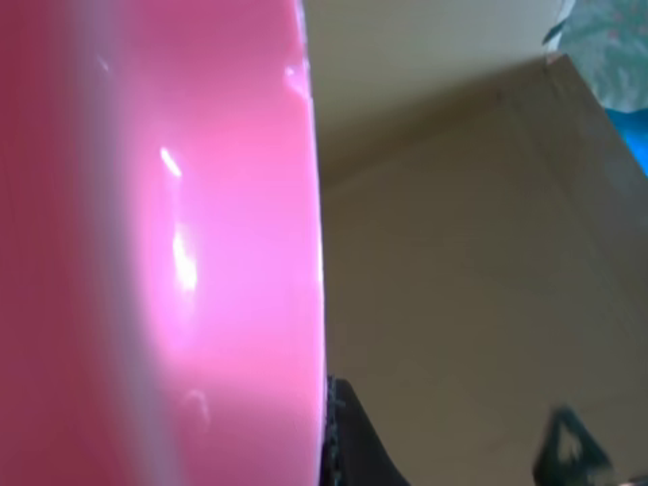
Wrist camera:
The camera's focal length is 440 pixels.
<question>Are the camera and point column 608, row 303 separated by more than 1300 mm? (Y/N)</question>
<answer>N</answer>
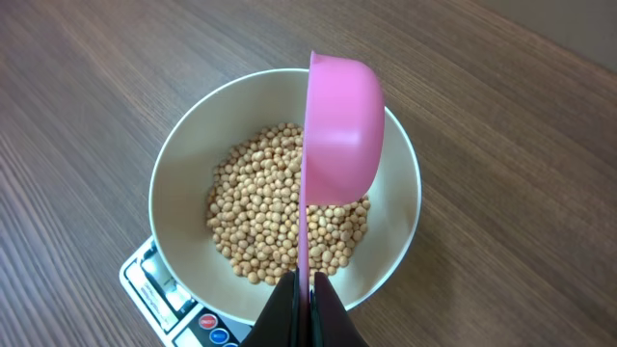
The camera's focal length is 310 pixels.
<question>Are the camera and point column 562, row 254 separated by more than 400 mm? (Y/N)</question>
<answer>N</answer>
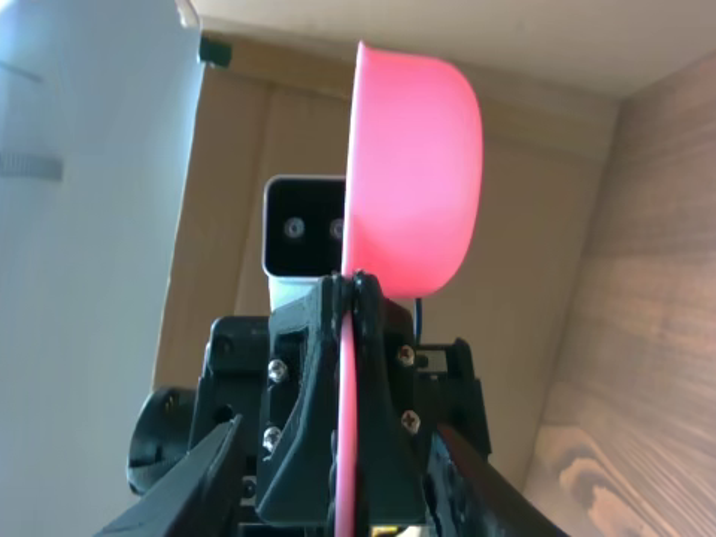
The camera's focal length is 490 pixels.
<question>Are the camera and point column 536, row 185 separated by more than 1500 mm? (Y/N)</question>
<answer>N</answer>
